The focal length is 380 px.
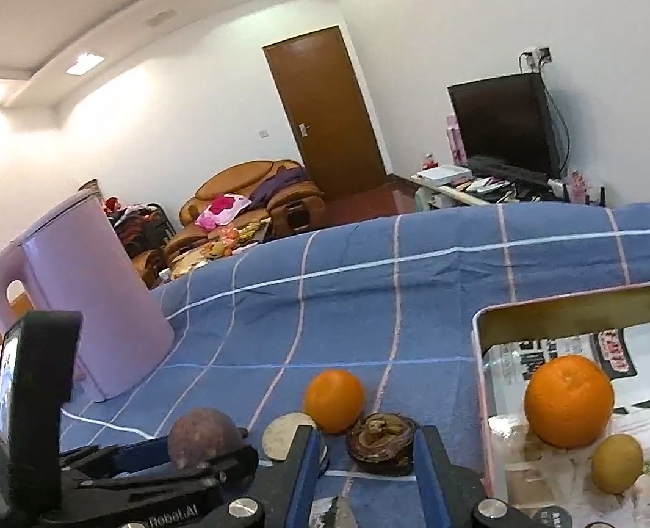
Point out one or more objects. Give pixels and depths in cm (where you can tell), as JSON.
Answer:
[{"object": "yellow-green fruit", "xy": [615, 462], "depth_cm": 10.5}, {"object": "dark wrinkled fruit", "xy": [382, 441], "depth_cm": 17.0}, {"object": "pale-faced slice", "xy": [286, 435]}]

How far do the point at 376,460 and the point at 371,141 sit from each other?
4.367 meters

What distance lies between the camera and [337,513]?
0.128 meters

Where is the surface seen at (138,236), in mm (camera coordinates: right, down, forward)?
(-1943, -363, 3596)

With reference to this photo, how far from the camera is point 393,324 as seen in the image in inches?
10.98

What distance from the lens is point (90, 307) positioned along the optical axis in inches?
13.37

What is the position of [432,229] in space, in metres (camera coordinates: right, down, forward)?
(0.087, -0.030, 0.300)

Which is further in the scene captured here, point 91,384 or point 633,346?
point 91,384

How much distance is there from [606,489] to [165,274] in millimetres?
1979

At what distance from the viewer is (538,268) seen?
0.789 ft

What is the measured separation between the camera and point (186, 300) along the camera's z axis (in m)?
0.444

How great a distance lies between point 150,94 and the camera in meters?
3.730

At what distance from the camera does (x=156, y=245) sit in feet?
12.141

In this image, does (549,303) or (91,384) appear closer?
(549,303)

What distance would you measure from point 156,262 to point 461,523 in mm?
3694

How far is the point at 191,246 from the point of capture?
10.563 feet

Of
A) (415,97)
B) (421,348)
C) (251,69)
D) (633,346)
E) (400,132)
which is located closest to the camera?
(633,346)

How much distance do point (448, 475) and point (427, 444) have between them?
1.5 cm
